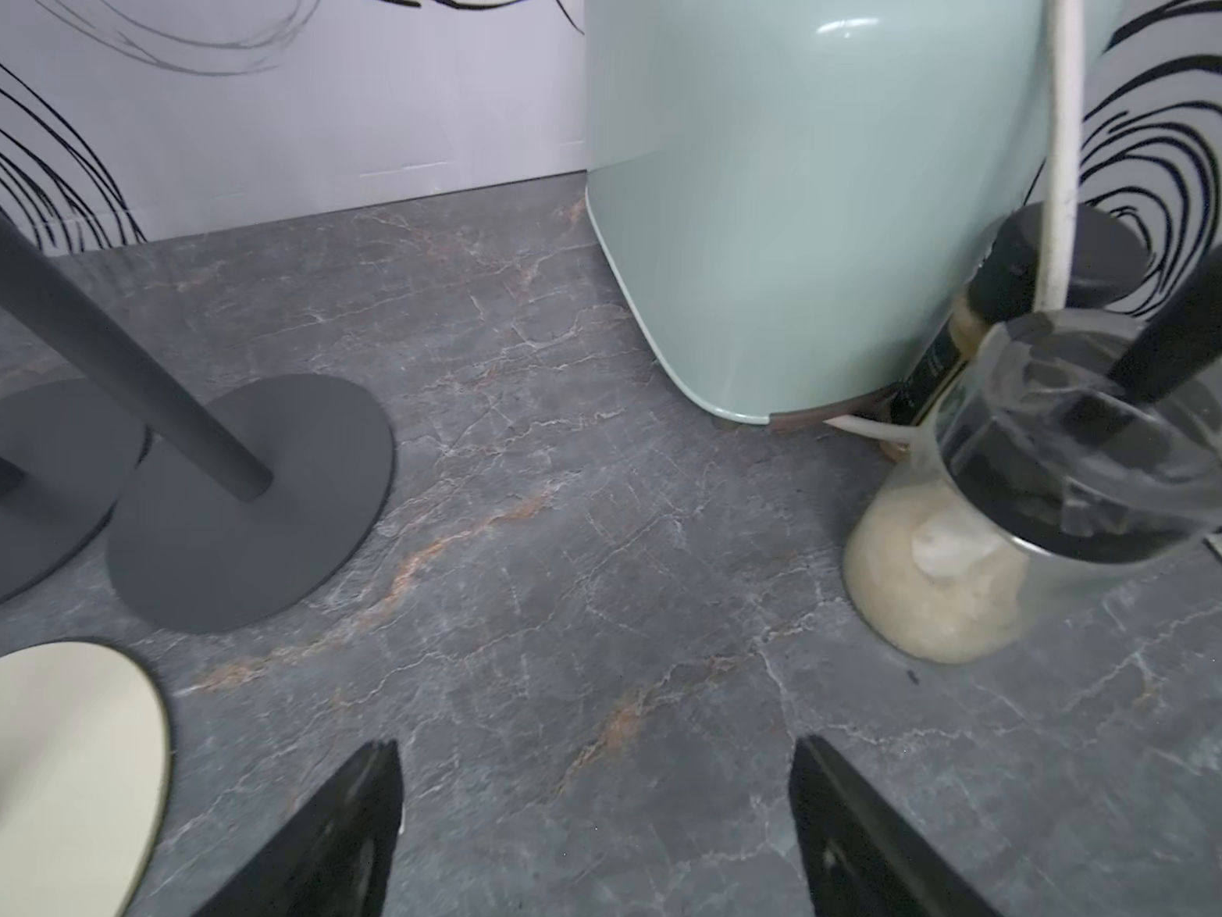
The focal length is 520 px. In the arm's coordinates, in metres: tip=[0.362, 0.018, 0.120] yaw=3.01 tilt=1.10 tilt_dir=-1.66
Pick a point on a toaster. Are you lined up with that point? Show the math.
Toaster: pixel (792, 202)
Spot straight below the gripper: (620, 820)
Gap right in the image ≈ 0.064 m
Gap up in the image ≈ 0.150 m
Image right, in the arm's axes = (cos(yaw), sin(yaw)) = (cos(3.01), sin(3.01)) = (-0.991, 0.131)
Image up, in the arm's axes = (-sin(yaw), cos(yaw)) = (-0.131, -0.991)
Move = gap right · image right + gap up · image up = 0.064 · (-0.991, 0.131) + 0.150 · (-0.131, -0.991) = (-0.083, -0.140) m
New position = tip + move = (0.362, 0.018) + (-0.083, -0.140) = (0.279, -0.122) m
Distance to move = √((-0.083)² + (-0.140)²) = 0.163 m
Lined up (within 0.02 m)? 0.163 ≥ 0.02, so no
